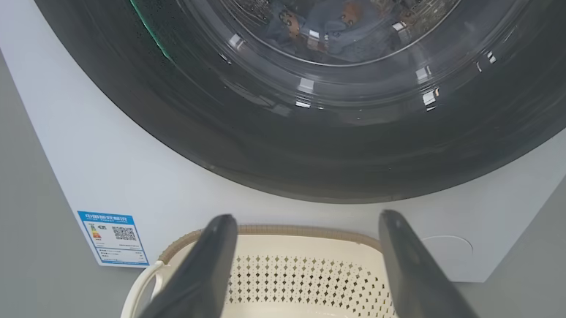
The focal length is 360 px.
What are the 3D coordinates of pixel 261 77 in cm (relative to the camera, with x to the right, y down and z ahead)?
(-1.9, -7.5, 33.0)

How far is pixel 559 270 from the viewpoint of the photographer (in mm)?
565

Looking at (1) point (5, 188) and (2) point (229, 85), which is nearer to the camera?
(2) point (229, 85)

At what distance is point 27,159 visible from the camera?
2.345ft

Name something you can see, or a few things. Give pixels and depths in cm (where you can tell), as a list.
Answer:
- blue label (113,237): 48.0 cm
- washing machine door (319,145): 33.5 cm
- clothes (346,25)
- basket (319,277): 47.7 cm

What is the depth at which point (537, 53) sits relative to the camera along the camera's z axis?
0.265 m

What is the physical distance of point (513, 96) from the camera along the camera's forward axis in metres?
0.283

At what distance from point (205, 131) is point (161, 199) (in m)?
0.143

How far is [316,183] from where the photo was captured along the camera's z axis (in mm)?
351

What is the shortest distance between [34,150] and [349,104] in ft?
2.196

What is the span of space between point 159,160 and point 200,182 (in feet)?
0.159

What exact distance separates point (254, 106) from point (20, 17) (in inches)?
7.98

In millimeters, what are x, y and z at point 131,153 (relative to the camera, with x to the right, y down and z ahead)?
(-156, -6, 388)

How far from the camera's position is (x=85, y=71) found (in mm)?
304

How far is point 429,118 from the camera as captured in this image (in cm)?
31.5

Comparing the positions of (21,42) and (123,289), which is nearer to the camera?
(21,42)

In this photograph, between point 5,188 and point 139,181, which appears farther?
point 5,188

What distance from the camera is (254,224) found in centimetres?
45.0
